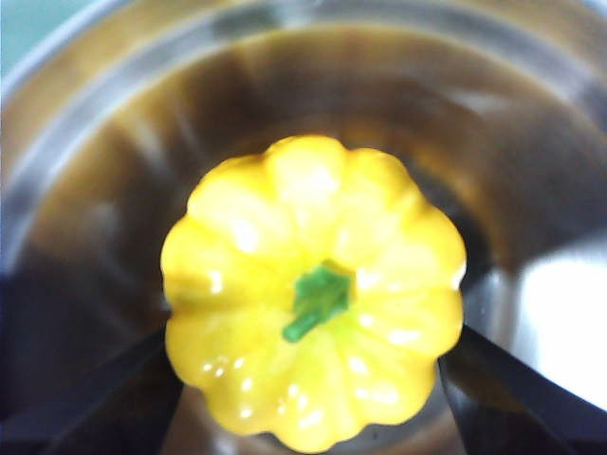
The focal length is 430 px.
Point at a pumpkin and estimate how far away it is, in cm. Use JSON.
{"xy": [313, 288], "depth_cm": 9.0}
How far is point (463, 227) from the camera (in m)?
0.132
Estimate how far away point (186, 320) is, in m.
0.090
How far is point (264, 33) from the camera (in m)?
0.093
